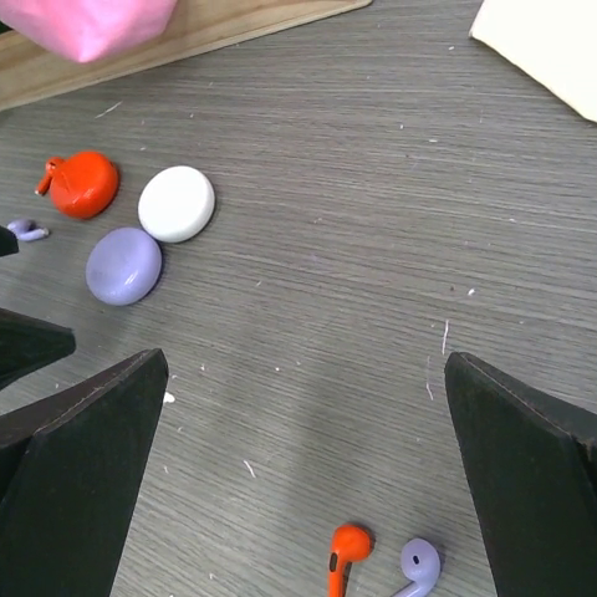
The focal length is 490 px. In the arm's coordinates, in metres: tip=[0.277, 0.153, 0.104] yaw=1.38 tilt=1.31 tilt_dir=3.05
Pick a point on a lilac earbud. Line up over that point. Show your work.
Lilac earbud: at (421, 562)
Going straight down, the gripper lands at: (371, 416)
Offset right in the picture ≈ 0.019 m
Offset up in the picture ≈ -0.060 m
Picture right, in the arm's axes = (cos(yaw), sin(yaw)) = (cos(1.38), sin(1.38)) = (0.190, 0.982)
Picture up, in the arm's axes = (-sin(yaw), cos(yaw)) = (-0.982, 0.190)
Move = offset right * picture right + offset up * picture up = 0.019 * (0.190, 0.982) + (-0.060) * (-0.982, 0.190) = (0.063, 0.007) m
Target = tip + move = (0.277, 0.153) + (0.063, 0.007) = (0.340, 0.160) m
Distance to move = sqrt(0.063^2 + 0.007^2) = 0.063 m
Lined up before moving (within 0.02 m)? 0.063 >= 0.02, so no
